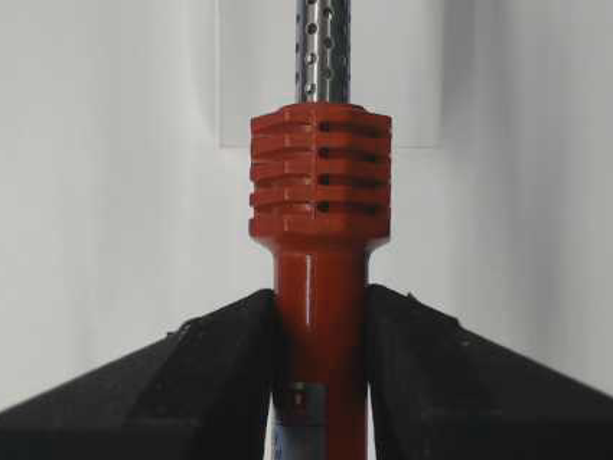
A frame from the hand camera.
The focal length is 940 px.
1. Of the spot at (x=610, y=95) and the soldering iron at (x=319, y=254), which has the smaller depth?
The closer one is the soldering iron at (x=319, y=254).
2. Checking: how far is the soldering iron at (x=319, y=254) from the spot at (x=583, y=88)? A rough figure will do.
140 millimetres or so.
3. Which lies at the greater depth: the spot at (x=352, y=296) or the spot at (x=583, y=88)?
The spot at (x=583, y=88) is the farther one.
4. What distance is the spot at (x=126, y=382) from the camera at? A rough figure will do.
The depth is 97 millimetres.
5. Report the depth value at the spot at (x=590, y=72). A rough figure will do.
262 millimetres from the camera.
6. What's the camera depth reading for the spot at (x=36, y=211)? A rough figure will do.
The spot at (x=36, y=211) sits about 252 millimetres away.
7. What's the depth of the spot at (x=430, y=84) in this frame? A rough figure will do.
About 255 millimetres from the camera.
